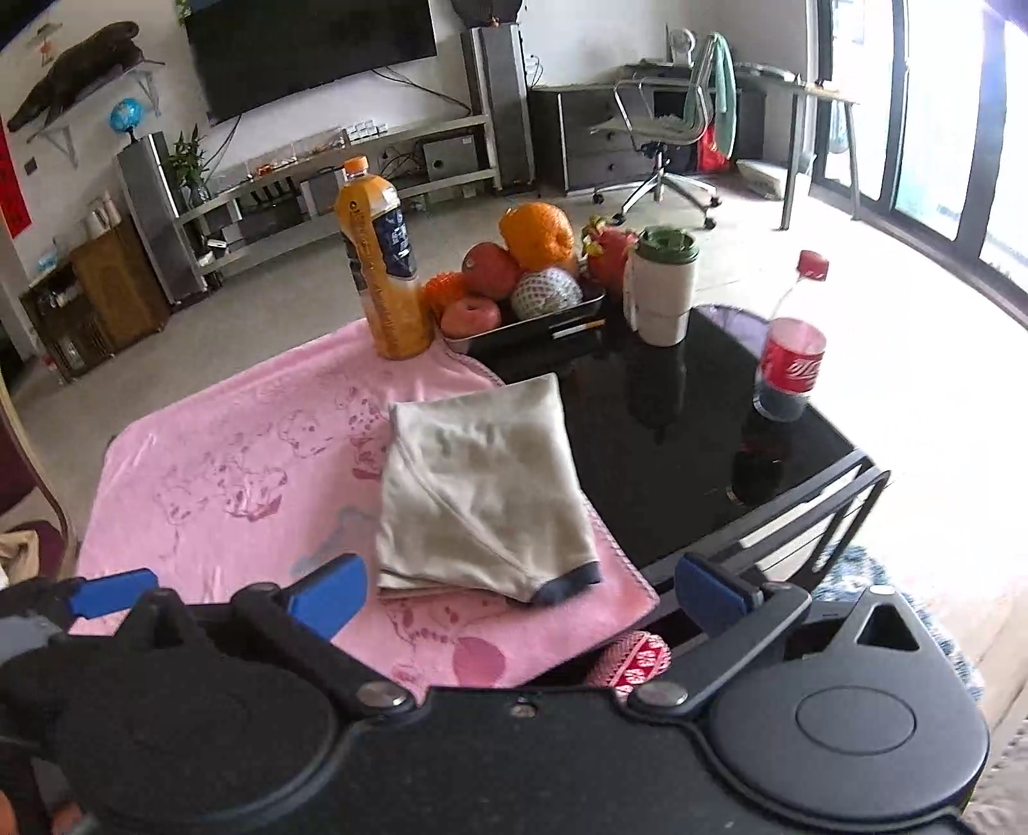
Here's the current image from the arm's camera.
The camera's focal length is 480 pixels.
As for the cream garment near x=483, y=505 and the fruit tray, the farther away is the fruit tray.
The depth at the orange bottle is 0.570 metres.
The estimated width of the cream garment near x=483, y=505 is 0.190 metres.
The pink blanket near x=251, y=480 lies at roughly 0.536 metres from the camera.
